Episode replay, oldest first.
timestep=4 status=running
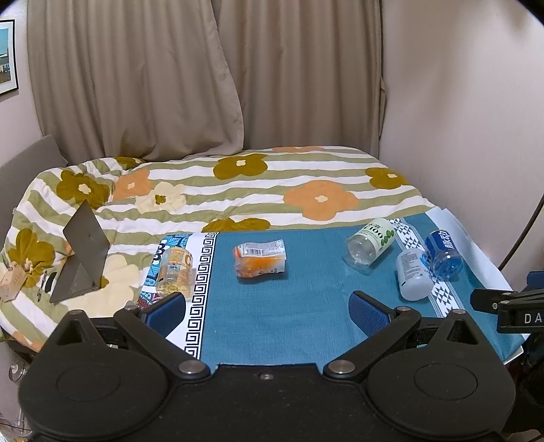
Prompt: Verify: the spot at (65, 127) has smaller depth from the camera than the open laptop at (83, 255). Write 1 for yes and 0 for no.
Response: 0

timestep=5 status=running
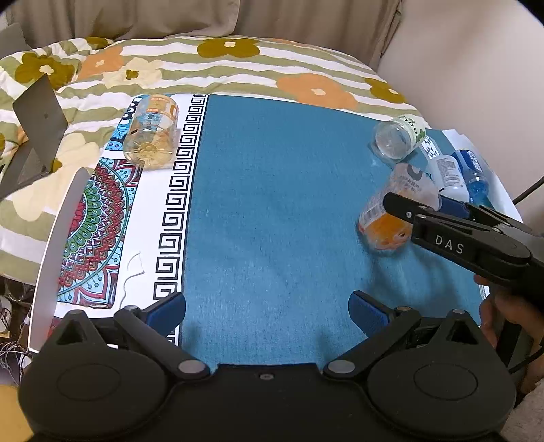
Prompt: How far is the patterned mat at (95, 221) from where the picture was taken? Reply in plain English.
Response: Estimated at 22.1 centimeters.

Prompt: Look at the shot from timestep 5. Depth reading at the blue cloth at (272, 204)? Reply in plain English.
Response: Around 27.3 centimeters.

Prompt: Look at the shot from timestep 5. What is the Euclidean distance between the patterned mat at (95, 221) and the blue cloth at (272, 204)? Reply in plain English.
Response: Estimated: 19.3 centimeters.

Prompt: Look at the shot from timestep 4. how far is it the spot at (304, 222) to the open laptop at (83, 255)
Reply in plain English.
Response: Close to 73.1 centimeters.

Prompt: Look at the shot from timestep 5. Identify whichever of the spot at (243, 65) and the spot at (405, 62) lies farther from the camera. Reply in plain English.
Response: The spot at (405, 62) is deeper.

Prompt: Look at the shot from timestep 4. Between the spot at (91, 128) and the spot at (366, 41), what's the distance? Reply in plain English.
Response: Roughly 174.8 centimeters in a straight line.

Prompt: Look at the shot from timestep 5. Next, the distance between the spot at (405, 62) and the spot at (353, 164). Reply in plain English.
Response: 119.3 centimeters or so.

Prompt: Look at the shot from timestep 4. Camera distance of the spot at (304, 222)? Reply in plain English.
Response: Roughly 87.1 centimeters from the viewpoint.

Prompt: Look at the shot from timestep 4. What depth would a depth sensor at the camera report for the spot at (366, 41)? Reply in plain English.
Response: It's roughly 108.9 centimeters from the lens.

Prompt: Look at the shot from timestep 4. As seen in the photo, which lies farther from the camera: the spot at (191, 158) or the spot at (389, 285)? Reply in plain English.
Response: The spot at (191, 158) is the farther one.

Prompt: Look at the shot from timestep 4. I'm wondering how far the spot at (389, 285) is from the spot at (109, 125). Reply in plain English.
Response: Somewhere around 162.7 centimeters.

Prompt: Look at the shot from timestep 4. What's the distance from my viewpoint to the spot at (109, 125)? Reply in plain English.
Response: Around 122.6 centimeters.

